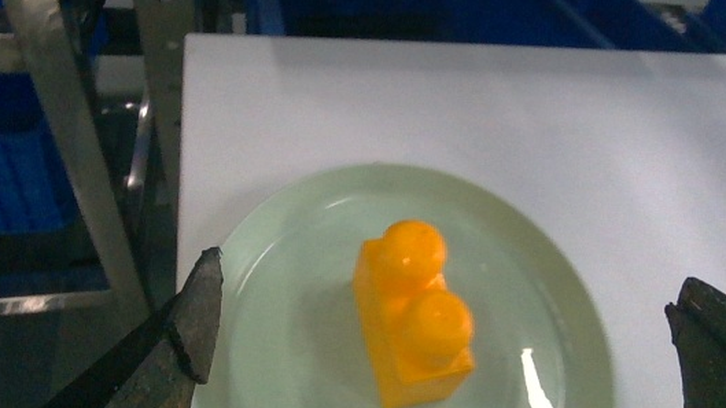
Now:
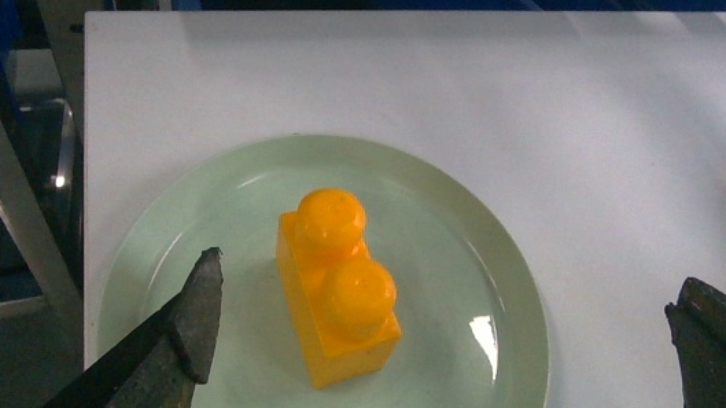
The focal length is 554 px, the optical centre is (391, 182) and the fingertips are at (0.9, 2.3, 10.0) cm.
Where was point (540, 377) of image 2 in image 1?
out of view
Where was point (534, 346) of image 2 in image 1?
[599, 391]
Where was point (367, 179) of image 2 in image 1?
[443, 212]
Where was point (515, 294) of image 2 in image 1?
[582, 338]
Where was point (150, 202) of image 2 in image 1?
[240, 219]
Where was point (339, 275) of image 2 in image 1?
[420, 305]
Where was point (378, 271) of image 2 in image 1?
[457, 304]
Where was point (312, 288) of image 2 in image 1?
[391, 315]
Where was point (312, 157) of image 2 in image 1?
[392, 187]
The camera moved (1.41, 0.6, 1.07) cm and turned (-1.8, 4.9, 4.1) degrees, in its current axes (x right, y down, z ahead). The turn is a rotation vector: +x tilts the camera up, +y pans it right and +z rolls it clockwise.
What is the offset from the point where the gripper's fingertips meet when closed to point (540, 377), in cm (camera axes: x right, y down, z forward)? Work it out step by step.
In image 1: out of view, so can't triangulate
Depth by eye ≈ 22.9 cm
Right of the camera = (x − centre x) × depth / focal length = (540 − 391) × 22.9 / 554 = 6.2 cm
Down from the camera = (y − centre y) × depth / focal length = (377 − 182) × 22.9 / 554 = 8.1 cm
From the fingertips = (right, down, depth) − fingertips = (6.2, 8.1, 22.9) − (0.9, 2.3, 10.0) = (5.3, 5.8, 12.9) cm
If I closed now, would that point be between the fingertips? no
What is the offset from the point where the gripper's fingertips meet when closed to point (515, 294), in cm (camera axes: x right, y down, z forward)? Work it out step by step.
In image 1: (582, 338)
Lens distortion: small
Without the rotation = (582, 338) rotated by (1.8, -4.9, -4.1) degrees = (539, 304)
Disparity in x = 539 − 515 = 24 px
Pixels from centre = 539 − 391 = 148 px
Depth = (focal length × move right − pixels from centre × move ahead) / disparity = (554 × 1.41 − 148 × 1.07) / 24 = (781.14 − 158.36) / 24 = 622.78 / 24 = 25.9 cm
Right of the camera = (x − centre x) × depth / focal length = (515 − 391) × 25.9 / 554 = 5.8 cm
Down from the camera = (y − centre y) × depth / focal length = (294 − 182) × 25.9 / 554 = 5.2 cm
From the fingertips = (right, down, depth) − fingertips = (5.8, 5.2, 25.9) − (0.9, 2.3, 10.0) = (4.9, 2.9, 15.9) cm
If I closed now, would that point be between the fingertips? no
